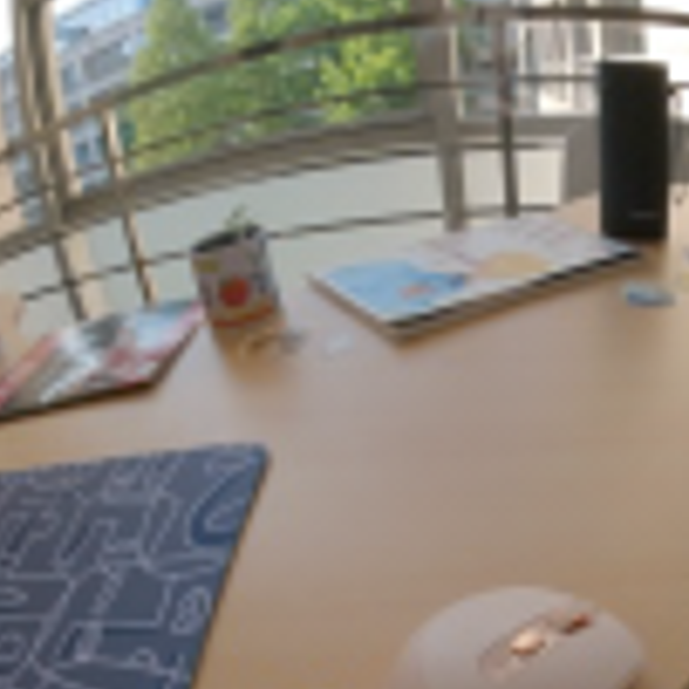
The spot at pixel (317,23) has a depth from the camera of 172.8 cm.
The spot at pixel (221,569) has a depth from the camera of 27.8 cm.
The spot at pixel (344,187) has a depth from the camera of 194.7 cm.
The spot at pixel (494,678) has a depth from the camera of 15.2 cm.
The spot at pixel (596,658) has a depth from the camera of 16.1 cm.
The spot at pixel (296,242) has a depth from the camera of 206.1 cm.
